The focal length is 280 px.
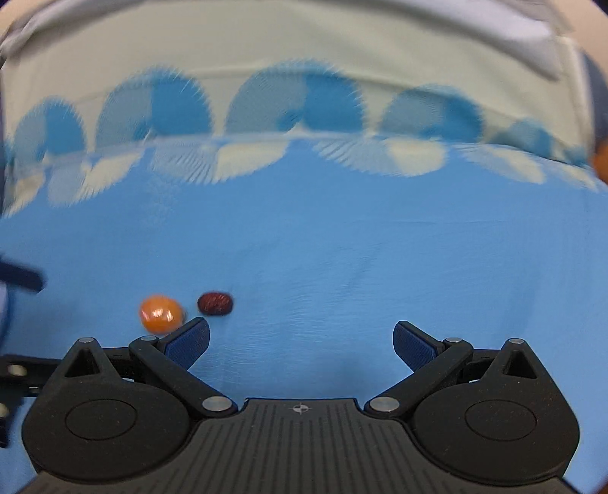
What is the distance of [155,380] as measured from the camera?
0.224 ft

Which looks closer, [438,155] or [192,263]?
[192,263]

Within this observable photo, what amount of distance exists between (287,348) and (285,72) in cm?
47.8

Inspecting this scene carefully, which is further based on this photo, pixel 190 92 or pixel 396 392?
pixel 190 92

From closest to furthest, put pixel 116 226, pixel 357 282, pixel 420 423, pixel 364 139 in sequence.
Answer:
pixel 420 423 < pixel 357 282 < pixel 116 226 < pixel 364 139

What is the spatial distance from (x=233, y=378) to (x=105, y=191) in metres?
0.427

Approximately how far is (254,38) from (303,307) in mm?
484

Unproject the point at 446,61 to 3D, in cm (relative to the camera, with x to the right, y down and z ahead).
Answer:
(30.4, -40.8, 44.1)

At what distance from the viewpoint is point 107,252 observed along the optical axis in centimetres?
30.7

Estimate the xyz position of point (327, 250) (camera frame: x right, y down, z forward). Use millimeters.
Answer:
(27, -5, 302)

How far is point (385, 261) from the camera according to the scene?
289 millimetres

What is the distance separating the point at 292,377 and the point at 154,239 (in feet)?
0.795

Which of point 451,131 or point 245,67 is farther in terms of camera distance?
point 451,131

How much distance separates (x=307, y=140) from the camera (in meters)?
0.507

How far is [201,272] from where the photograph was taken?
284 millimetres

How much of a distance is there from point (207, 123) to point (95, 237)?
0.306m

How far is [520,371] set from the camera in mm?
67

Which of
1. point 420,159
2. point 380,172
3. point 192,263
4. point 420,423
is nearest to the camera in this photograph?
point 420,423

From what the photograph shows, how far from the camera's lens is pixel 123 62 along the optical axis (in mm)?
388

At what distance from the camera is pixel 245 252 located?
303 millimetres

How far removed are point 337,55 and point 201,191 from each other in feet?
1.179

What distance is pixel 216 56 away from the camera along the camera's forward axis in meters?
0.421

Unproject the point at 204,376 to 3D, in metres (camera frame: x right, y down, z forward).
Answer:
(-0.077, 0.096, 0.201)
